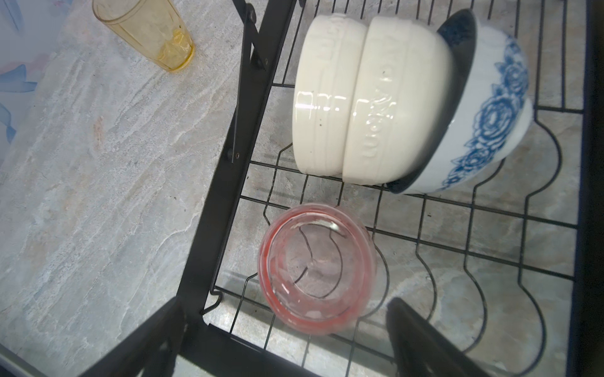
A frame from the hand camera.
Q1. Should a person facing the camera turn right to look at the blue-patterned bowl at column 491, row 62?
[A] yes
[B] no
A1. B

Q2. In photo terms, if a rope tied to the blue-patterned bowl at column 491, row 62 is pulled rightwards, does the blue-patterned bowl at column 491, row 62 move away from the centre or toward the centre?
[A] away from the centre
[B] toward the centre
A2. A

